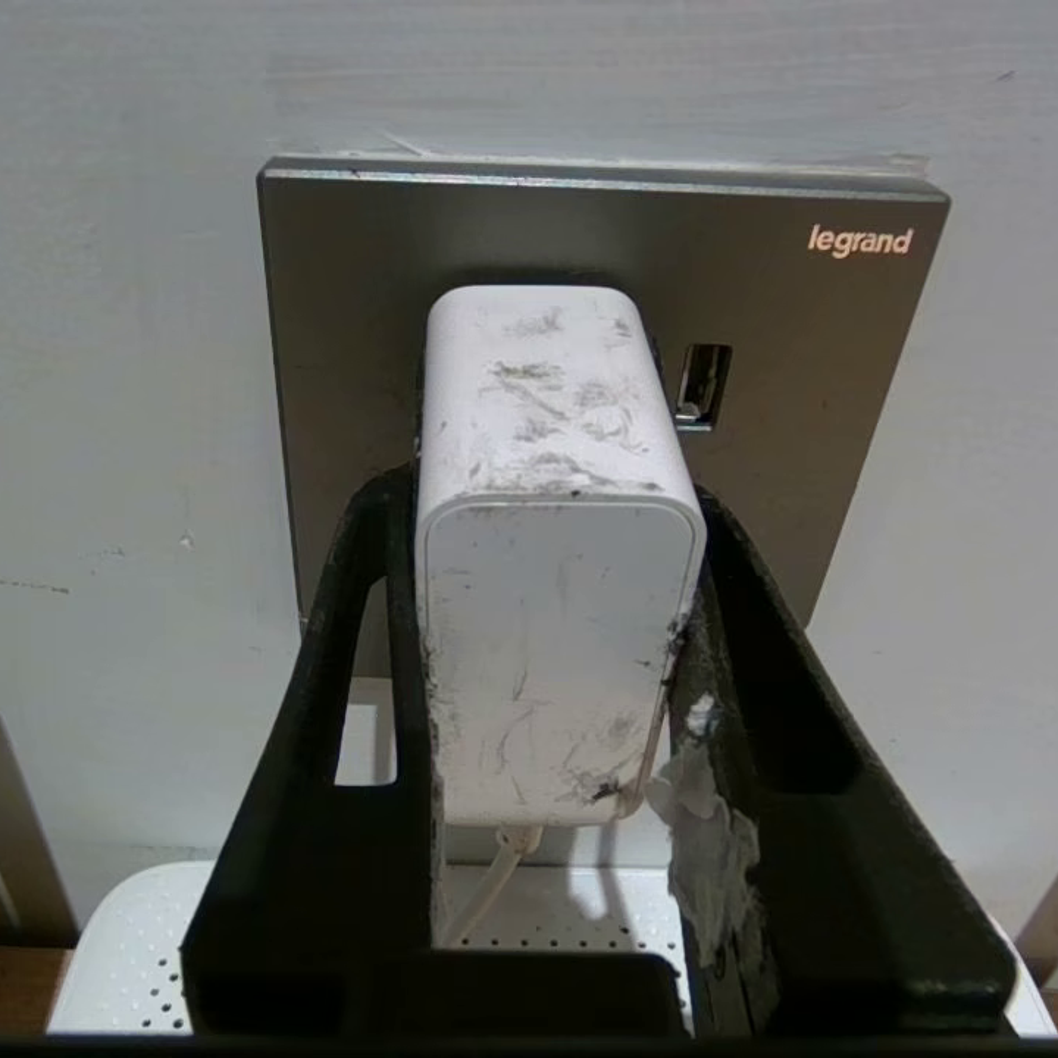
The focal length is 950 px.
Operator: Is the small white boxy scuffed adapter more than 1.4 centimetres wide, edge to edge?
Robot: Yes
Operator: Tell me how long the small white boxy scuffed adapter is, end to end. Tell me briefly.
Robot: 7.1 centimetres or so.
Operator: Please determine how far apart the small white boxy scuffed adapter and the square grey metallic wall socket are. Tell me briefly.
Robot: ~6.0 centimetres
